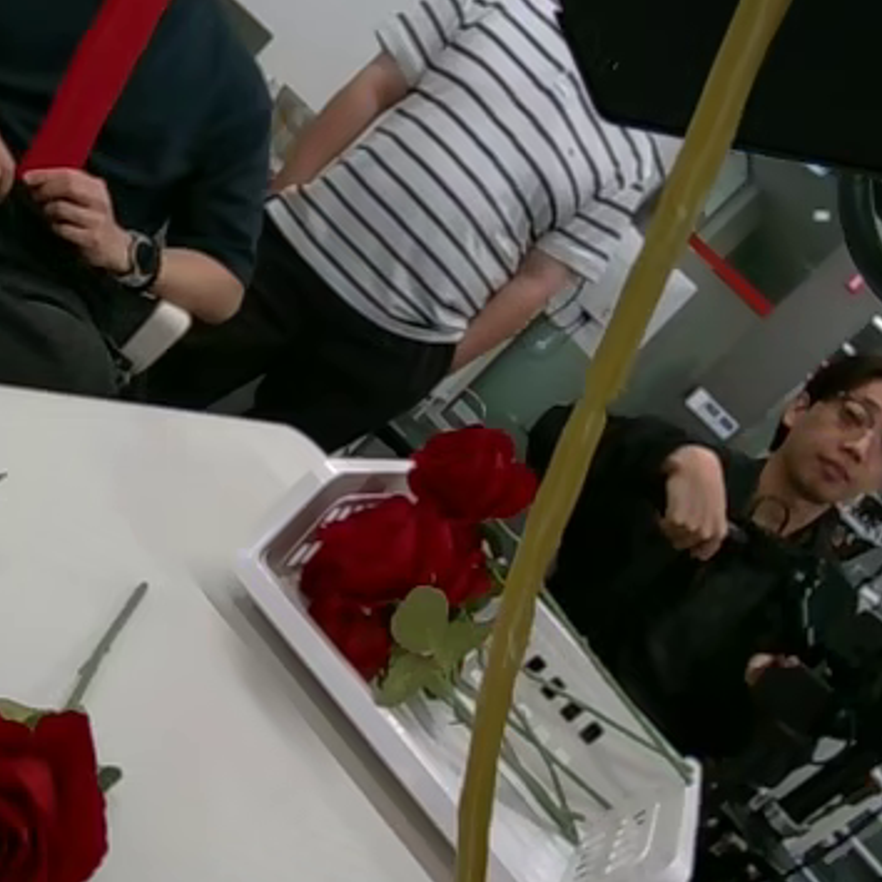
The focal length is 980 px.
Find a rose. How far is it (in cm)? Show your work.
Pixel: (365, 639)
Endpoints: (329, 596), (387, 662)
Size in pixels = sqrt((387 - 329)**2 + (662 - 596)**2) = 88 px
Real size ~ 6.2 cm
Distance from the camera = focal length * real size / size in pixels = 980 * 6.2 / 88 = 69.0 cm
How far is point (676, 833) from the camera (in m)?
0.680
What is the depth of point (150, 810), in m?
0.487
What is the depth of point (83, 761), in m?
0.374
